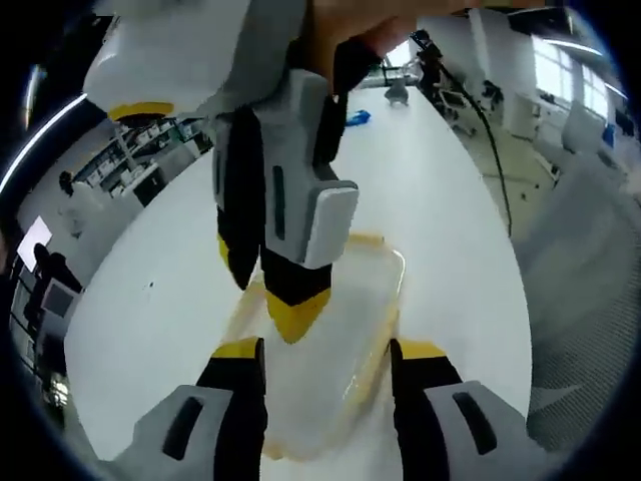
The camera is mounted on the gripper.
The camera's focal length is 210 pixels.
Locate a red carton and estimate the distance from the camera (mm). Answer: not in view
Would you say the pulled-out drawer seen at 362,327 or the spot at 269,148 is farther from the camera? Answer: no pulled-out drawer in this image
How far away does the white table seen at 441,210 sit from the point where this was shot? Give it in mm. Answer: 280
